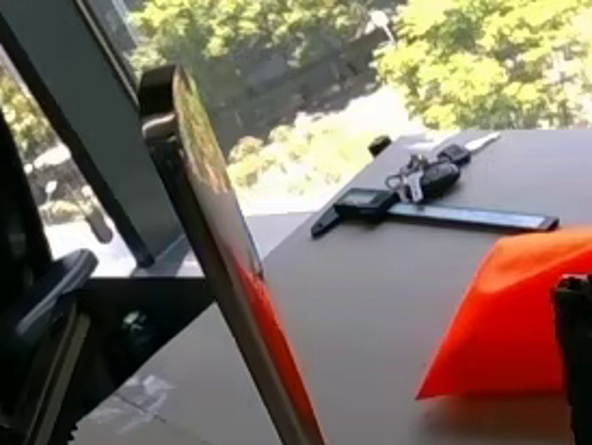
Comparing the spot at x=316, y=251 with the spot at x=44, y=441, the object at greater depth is the spot at x=316, y=251.
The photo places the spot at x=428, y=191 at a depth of 30.6 in.
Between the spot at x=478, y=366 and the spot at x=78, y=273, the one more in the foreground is the spot at x=478, y=366.
